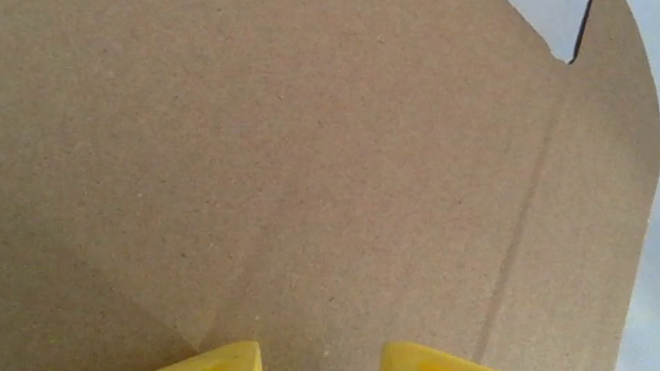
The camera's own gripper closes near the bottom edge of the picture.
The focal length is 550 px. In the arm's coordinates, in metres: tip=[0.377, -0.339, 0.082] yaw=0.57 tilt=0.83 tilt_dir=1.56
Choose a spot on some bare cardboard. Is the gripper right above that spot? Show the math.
Bare cardboard: at (282, 85)
Spot straight below the gripper: (291, 362)
Gap right in the image ≈ -0.004 m
Gap up in the image ≈ 0.053 m
Image right, in the arm's axes = (cos(yaw), sin(yaw)) = (cos(0.57), sin(0.57)) = (0.842, 0.540)
Image up, in the arm's axes = (-sin(yaw), cos(yaw)) = (-0.540, 0.842)
Move = gap right · image right + gap up · image up = -0.004 · (0.842, 0.540) + 0.053 · (-0.540, 0.842) = (-0.032, 0.042) m
New position = tip + move = (0.377, -0.339) + (-0.032, 0.042) = (0.345, -0.297) m
Distance to move = √((-0.032)² + 0.042²) = 0.053 m
Lined up (within 0.02 m)? 0.053 ≥ 0.02, so no
